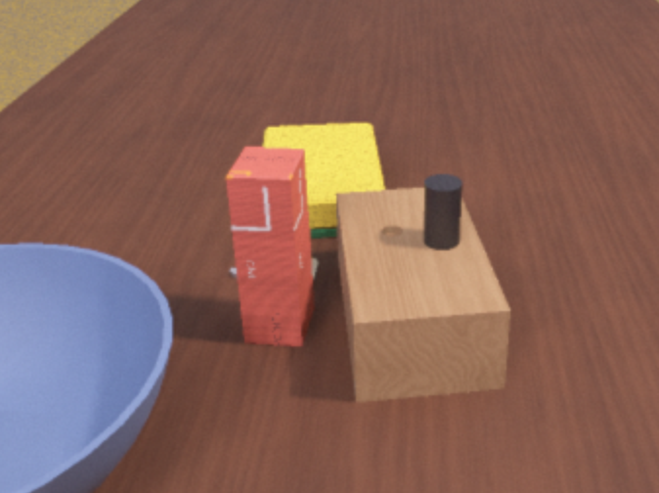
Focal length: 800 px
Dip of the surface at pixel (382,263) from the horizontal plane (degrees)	0
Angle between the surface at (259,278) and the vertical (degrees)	0
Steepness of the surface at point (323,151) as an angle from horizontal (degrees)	0
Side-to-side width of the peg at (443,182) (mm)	17
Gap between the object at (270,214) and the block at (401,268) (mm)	15
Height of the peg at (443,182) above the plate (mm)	31
